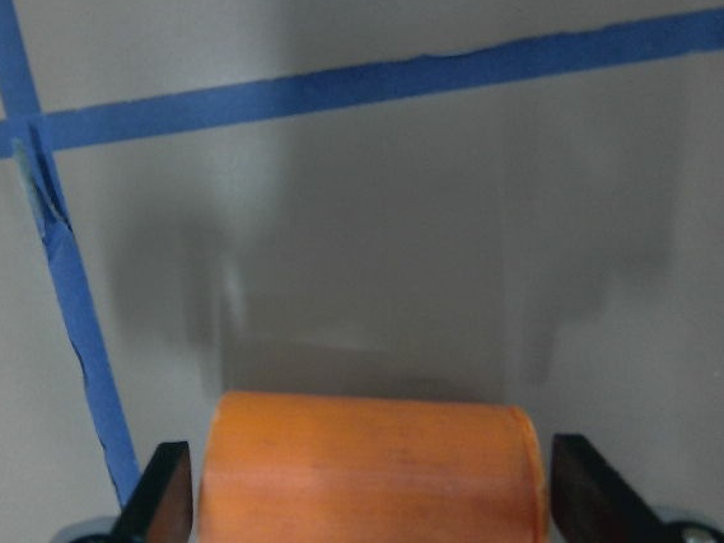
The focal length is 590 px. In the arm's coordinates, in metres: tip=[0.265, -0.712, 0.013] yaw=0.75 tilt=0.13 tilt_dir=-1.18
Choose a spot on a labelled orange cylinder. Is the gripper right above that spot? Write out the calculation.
Labelled orange cylinder: pixel (304, 469)
Spot straight below the gripper: (366, 451)
Error right in the image ≈ -0.014 m
Error up in the image ≈ 0.008 m (measured parallel to the ground, though from here the point appears below the landing spot)
Image right, in the arm's axes = (cos(yaw), sin(yaw)) = (cos(0.75), sin(0.75)) = (0.732, 0.682)
Image up, in the arm's axes = (-sin(yaw), cos(yaw)) = (-0.682, 0.732)
Move = error right × image right + error up × image up = -0.014 × (0.732, 0.682) + 0.008 × (-0.682, 0.732) = (-0.016, -0.004) m
Target = tip + move = (0.265, -0.712) + (-0.016, -0.004) = (0.249, -0.716) m
Distance to move = √((-0.016)² + (-0.004)²) = 0.016 m
Lined up (within 0.02 m)? 0.016 < 0.02, so yes
